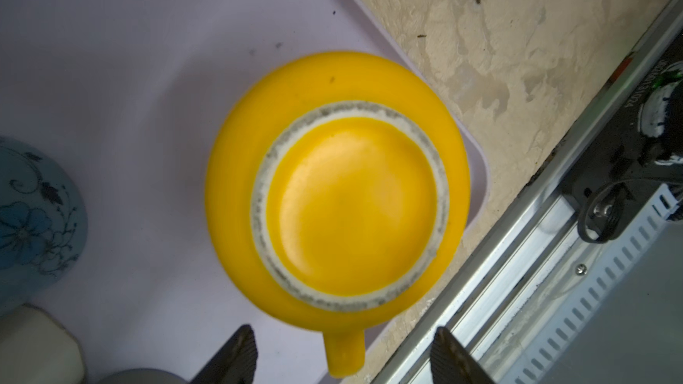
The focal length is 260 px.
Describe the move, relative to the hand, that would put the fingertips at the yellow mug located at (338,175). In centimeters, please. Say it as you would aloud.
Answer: zero centimetres left, six centimetres up, zero centimetres back
